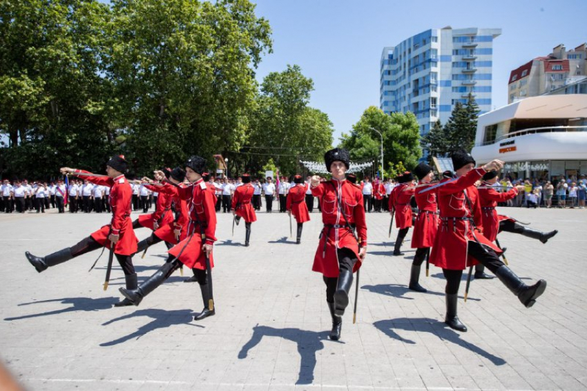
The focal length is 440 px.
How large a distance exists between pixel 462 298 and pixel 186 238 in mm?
4286

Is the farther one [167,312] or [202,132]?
[202,132]

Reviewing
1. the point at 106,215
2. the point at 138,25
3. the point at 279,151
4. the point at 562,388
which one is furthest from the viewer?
the point at 279,151

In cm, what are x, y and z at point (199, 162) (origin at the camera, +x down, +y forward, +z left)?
(-45, 593, 127)

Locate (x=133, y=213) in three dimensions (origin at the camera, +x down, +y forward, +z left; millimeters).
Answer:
(986, 24016, 8783)

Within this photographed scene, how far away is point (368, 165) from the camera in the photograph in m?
33.0

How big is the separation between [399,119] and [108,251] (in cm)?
5814

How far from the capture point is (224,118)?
32.9 metres

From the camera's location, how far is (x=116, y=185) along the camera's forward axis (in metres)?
6.41

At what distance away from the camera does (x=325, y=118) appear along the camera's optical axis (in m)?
75.9

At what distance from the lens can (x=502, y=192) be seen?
8.67m

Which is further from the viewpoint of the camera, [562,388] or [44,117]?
[44,117]

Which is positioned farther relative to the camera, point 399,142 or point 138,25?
point 399,142

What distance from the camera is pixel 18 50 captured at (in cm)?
3209

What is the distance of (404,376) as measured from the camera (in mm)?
4027

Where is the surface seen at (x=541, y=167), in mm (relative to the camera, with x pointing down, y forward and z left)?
(-2366, 36531, -20689)

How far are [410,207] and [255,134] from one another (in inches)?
1940

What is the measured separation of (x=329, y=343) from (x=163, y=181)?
4.26m

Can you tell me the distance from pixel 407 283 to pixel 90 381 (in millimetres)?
5423

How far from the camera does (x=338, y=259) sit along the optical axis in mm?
4879

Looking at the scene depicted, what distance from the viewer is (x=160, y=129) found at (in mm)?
31438

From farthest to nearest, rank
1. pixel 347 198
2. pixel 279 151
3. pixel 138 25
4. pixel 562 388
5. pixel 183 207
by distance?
pixel 279 151, pixel 138 25, pixel 183 207, pixel 347 198, pixel 562 388

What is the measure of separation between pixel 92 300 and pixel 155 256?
383cm
